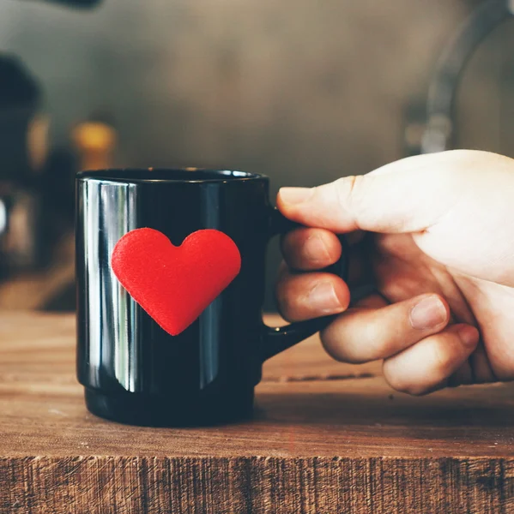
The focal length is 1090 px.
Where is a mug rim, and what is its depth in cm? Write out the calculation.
Location: (170, 179)
Endpoints: (75, 176), (266, 176)
Size in the image = 266 - 75 = 191 px
True size ≈ 8.4 cm
Distance = focal length × true size / size in the image = 1090 × 8.4 / 191 = 47.9 cm
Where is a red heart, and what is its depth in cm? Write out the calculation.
Location: (174, 273)
Endpoints: (114, 273), (238, 271)
Size in the image = √((238 - 114)² + (273 - 271)²) = 124 px
True size ≈ 4.8 cm
Distance = focal length × true size / size in the image = 1090 × 4.8 / 124 = 42.2 cm
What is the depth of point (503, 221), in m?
0.453
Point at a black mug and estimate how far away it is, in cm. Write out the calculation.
Location: (222, 328)
Endpoints: (176, 171), (176, 423)
Size in the image = 423 - 171 = 252 px
True size ≈ 10.0 cm
Distance = focal length × true size / size in the image = 1090 × 10.0 / 252 = 43.3 cm
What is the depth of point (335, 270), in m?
0.474
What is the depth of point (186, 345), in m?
0.428
